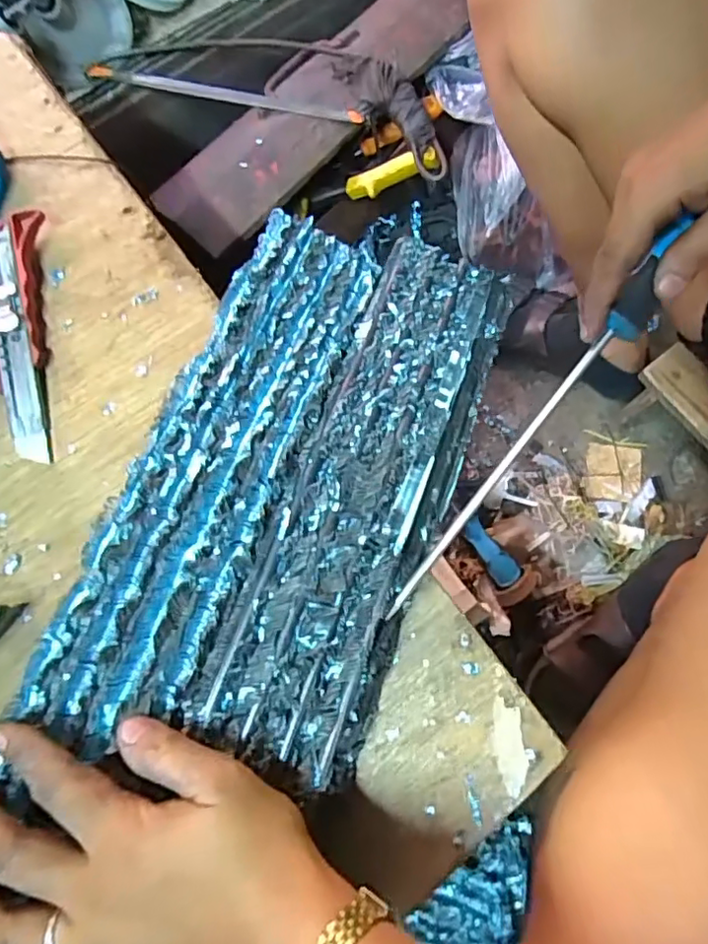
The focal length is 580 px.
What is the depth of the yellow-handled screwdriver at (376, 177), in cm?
63.0
